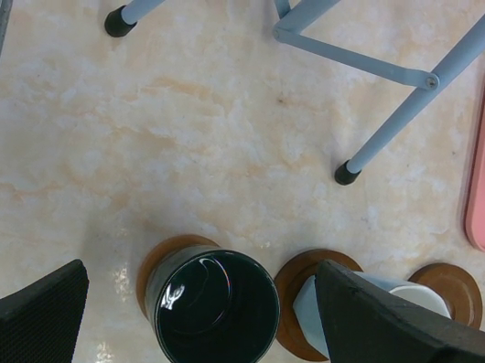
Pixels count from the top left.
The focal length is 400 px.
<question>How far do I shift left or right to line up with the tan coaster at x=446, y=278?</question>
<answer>Right by 10.4 in</answer>
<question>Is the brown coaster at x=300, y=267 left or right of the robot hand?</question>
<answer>Right</answer>
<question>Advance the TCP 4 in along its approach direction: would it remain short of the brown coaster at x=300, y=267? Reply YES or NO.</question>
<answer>YES</answer>
